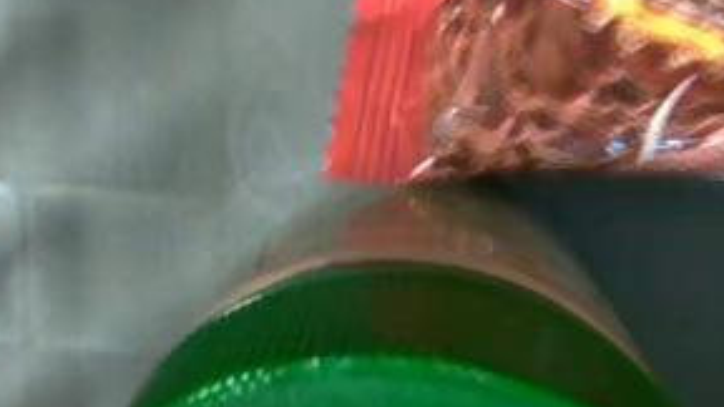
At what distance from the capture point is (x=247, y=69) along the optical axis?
14.3 cm

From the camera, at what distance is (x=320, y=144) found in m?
0.14

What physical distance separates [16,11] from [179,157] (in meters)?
0.04

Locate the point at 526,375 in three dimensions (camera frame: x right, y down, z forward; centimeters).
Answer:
(1.2, 1.3, 6.4)

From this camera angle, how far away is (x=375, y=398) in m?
0.06

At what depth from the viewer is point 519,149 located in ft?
0.38

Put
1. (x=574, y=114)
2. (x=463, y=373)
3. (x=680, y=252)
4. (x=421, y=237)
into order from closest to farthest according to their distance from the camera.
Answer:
(x=463, y=373), (x=421, y=237), (x=574, y=114), (x=680, y=252)

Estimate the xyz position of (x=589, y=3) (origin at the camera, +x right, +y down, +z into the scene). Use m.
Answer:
(0.031, -0.027, 0.116)

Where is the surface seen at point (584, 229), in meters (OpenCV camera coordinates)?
(0.038, 0.005, 0.144)

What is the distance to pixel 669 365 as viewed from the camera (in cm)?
14.8

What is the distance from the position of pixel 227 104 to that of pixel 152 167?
0.062 feet

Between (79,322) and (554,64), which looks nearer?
(554,64)

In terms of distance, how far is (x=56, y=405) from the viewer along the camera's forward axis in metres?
0.16

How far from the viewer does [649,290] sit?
14.6 centimetres

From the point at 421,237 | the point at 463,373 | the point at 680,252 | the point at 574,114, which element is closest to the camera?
the point at 463,373

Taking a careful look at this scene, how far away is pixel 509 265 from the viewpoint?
0.292ft

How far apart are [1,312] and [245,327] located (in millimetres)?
104

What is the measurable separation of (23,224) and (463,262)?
0.10 m

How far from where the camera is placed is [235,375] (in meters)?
0.07

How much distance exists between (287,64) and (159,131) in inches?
1.06

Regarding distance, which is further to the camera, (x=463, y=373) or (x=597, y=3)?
(x=597, y=3)

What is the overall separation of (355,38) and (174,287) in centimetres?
6.2

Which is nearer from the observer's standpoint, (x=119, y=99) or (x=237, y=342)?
(x=237, y=342)
